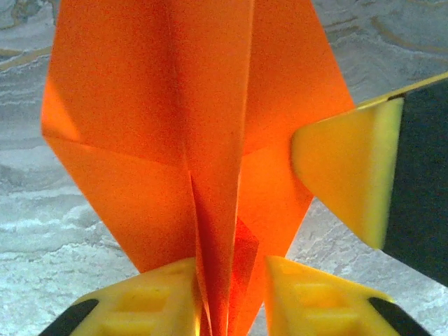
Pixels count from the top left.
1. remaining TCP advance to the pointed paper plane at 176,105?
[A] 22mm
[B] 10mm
A
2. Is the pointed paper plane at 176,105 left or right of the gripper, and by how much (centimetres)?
Left by 1.9cm
